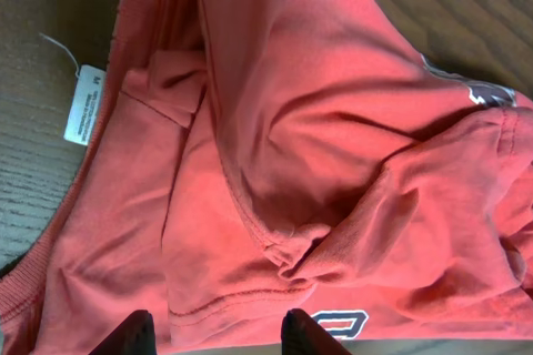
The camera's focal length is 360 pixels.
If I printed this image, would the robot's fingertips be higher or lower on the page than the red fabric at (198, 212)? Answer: In the image, the robot's fingertips appear lower than the red fabric at (198, 212).
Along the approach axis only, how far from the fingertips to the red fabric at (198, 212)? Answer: The red fabric is 79 mm ahead.
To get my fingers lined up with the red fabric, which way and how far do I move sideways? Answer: 9 mm left, more or less.
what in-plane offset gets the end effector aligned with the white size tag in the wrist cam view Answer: Needs 52 mm left and 53 mm up to point at the white size tag.
